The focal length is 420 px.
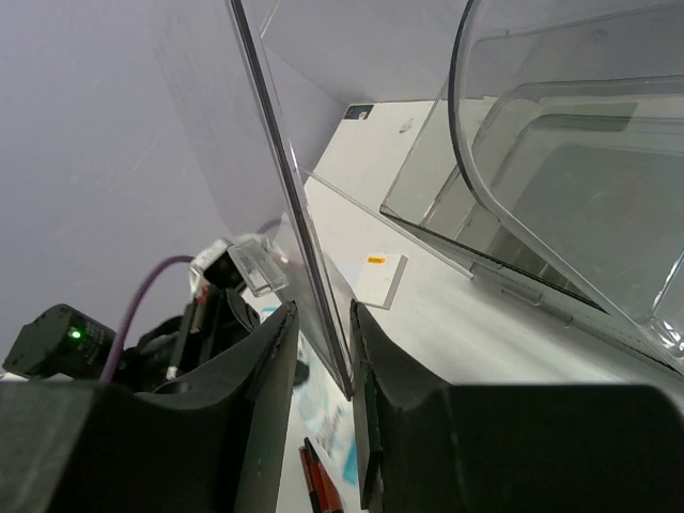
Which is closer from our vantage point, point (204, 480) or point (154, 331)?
point (204, 480)

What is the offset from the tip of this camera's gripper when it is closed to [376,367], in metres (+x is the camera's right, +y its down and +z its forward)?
(0.013, 0.005, -0.063)

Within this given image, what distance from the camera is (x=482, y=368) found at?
42.2 centimetres

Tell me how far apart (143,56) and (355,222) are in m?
0.519

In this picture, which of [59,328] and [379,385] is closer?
[379,385]

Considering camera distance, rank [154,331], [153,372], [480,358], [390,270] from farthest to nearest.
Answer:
[390,270] > [480,358] > [154,331] > [153,372]

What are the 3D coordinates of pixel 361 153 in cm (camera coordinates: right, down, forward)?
(3.8, -21.2, 81.1)

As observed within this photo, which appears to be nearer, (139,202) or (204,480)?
(204,480)

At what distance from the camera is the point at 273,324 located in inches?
4.61

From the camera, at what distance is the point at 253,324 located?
1.209 feet

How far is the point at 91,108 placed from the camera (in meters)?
0.774

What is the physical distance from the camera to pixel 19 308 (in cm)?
81.3

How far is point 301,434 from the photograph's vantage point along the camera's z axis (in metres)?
0.590

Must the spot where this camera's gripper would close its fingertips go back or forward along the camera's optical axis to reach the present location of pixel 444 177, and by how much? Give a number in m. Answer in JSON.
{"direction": "forward", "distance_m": 0.257}

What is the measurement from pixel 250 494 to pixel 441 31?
1.852 feet

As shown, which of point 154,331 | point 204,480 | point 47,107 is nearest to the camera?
point 204,480

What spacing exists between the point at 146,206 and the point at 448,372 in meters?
0.706

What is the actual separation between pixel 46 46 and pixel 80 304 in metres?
0.483

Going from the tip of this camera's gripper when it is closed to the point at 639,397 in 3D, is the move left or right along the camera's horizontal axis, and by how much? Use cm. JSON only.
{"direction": "right", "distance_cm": 3.1}

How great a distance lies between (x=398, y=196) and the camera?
0.397m

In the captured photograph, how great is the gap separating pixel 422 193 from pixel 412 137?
0.331 meters

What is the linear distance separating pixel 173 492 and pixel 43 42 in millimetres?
926

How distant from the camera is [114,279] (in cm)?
87.7

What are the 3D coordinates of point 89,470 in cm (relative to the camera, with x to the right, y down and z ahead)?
(-2.1, 1.7, 3.4)

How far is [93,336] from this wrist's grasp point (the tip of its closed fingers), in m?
0.254

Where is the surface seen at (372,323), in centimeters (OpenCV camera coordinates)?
(0.9, 1.7, 11.9)

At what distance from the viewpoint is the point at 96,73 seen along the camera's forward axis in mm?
762
